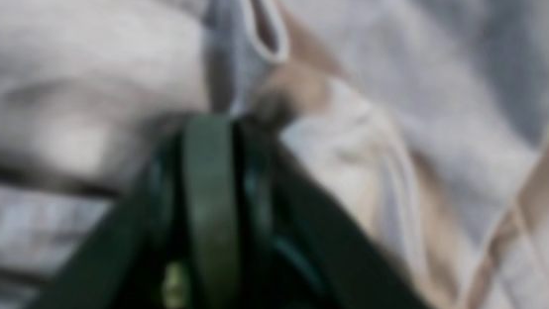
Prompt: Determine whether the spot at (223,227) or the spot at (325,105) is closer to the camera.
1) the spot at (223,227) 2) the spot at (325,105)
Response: 1)

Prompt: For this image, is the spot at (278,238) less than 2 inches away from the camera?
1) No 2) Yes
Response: 1)

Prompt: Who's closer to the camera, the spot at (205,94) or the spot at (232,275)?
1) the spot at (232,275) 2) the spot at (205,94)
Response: 1)

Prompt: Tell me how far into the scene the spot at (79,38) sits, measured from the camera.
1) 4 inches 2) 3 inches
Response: 1)

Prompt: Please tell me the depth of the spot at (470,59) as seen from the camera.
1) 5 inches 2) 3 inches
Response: 1)

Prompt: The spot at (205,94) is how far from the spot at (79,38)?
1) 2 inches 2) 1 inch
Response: 2)

